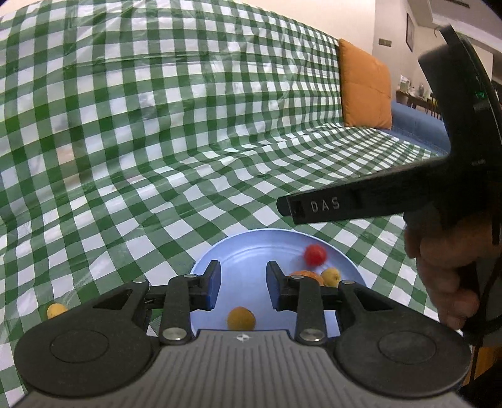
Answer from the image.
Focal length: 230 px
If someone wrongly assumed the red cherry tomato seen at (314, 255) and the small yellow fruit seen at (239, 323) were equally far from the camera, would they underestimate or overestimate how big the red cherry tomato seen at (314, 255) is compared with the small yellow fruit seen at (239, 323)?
underestimate
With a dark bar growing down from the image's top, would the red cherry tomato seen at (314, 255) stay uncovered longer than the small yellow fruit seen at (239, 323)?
no
